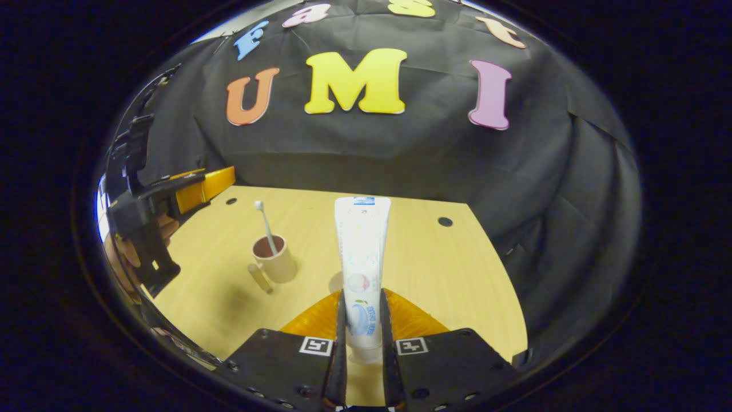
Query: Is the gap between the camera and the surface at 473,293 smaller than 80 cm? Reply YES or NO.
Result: YES
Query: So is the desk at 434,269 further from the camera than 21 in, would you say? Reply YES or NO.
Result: NO
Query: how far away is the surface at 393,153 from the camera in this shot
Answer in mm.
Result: The surface at 393,153 sits about 586 mm away.
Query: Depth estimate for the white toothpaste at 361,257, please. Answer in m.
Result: Close to 0.115 m.
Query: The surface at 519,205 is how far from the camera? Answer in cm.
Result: 57.6 cm, roughly.
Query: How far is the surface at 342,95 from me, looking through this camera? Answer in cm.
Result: The surface at 342,95 sits about 50.1 cm away.
